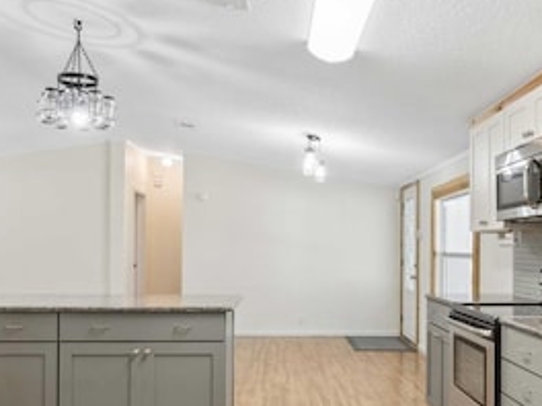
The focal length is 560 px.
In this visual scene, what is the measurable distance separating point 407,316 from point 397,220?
4.72 feet

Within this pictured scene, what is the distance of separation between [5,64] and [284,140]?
8.72 feet

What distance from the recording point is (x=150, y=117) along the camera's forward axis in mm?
6058

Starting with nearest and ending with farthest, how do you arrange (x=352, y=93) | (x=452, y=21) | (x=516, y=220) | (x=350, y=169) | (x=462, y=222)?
(x=452, y=21), (x=516, y=220), (x=352, y=93), (x=462, y=222), (x=350, y=169)

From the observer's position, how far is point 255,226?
804cm

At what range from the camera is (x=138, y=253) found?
317 inches

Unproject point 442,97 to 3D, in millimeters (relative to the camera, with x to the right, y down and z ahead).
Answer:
(1174, -697, 3750)

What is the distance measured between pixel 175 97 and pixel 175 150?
2.95m

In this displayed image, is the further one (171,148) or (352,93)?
(171,148)

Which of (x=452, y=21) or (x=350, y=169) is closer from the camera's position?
(x=452, y=21)

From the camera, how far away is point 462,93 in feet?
11.8

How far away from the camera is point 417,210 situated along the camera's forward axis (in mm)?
6997

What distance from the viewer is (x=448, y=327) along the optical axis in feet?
10.7

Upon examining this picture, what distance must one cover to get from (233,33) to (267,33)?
0.75 ft

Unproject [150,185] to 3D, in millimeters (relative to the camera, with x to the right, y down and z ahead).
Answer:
(-1821, -223, 8949)

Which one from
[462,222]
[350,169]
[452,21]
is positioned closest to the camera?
[452,21]

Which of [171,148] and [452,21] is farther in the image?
[171,148]

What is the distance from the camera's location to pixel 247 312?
7.90 metres

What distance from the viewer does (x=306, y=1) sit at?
271 cm

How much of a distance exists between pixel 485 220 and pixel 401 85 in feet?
3.53

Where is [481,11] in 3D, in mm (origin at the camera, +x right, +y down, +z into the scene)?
(958, -850, 2522)

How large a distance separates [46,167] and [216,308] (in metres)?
4.79

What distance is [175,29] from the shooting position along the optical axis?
3.45 metres
